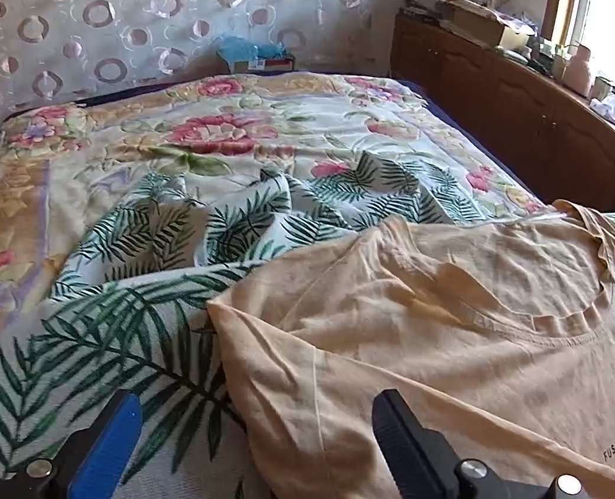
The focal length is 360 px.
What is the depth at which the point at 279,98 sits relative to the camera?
3.412 feet

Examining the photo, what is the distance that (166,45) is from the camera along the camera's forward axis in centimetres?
147.1

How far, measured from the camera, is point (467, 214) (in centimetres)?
68.2

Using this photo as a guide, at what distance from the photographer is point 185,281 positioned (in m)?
0.164

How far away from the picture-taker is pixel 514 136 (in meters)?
1.375

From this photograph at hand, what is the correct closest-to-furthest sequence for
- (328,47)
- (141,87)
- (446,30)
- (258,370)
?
(258,370)
(141,87)
(446,30)
(328,47)

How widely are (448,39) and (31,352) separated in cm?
200.2

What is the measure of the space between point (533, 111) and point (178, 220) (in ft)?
4.856

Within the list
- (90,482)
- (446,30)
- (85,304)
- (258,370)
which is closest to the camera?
(90,482)

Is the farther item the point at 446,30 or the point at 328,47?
the point at 328,47

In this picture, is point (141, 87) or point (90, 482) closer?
point (90, 482)

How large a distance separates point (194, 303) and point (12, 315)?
1.303ft

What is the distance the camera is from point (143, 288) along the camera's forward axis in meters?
0.157

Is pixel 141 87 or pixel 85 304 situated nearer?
pixel 85 304

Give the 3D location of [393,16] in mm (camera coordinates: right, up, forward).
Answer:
(545, 1373, 1785)

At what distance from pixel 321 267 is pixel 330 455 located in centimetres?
8.7

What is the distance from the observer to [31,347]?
126 millimetres

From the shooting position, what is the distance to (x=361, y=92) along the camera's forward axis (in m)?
1.168

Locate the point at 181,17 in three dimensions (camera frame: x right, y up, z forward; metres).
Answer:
(-0.539, 1.132, 1.412)

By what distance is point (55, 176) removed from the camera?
656mm

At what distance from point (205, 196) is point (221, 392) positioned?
0.541 meters

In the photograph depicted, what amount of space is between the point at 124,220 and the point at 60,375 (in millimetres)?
482

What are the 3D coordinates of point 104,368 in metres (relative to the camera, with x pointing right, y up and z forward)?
(-0.082, -0.047, 0.126)
